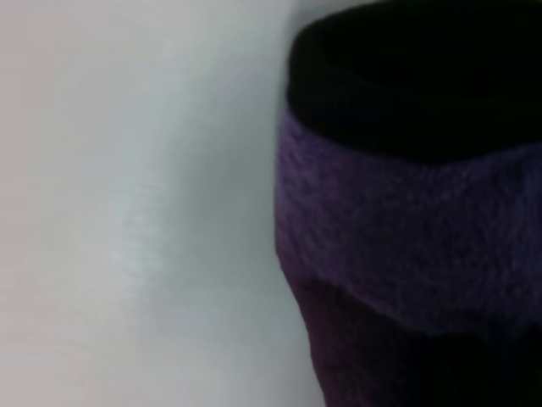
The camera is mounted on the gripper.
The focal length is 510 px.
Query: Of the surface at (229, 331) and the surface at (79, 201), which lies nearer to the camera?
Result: surface at (79, 201)
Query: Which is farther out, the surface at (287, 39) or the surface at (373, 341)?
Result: surface at (373, 341)
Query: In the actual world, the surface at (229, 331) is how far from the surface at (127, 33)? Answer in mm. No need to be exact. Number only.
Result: 76
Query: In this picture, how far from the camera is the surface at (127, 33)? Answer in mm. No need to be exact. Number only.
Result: 98
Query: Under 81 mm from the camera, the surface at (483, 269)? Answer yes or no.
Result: no
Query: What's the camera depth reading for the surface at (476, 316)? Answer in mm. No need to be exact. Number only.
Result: 126
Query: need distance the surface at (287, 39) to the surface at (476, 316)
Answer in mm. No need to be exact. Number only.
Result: 79
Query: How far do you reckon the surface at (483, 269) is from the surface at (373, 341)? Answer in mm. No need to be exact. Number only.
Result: 31
